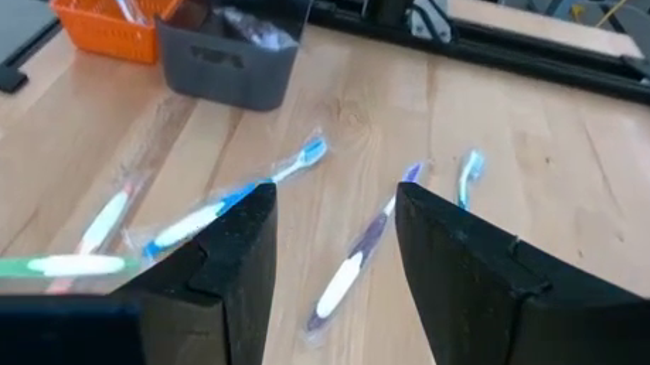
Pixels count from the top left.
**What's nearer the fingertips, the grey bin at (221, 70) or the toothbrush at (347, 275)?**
toothbrush

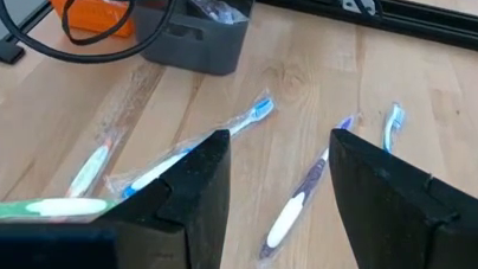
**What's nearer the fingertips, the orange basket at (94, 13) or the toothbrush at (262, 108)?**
toothbrush

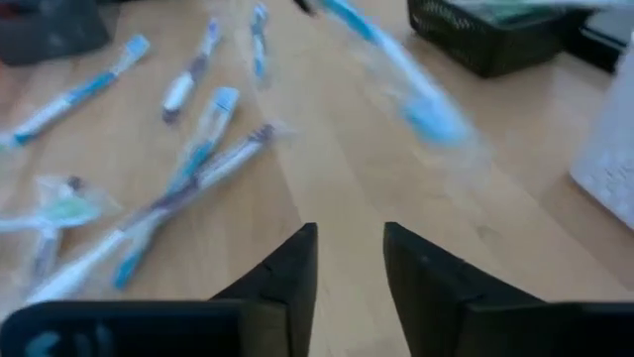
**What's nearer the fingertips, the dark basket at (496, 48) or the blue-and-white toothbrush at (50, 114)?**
dark basket

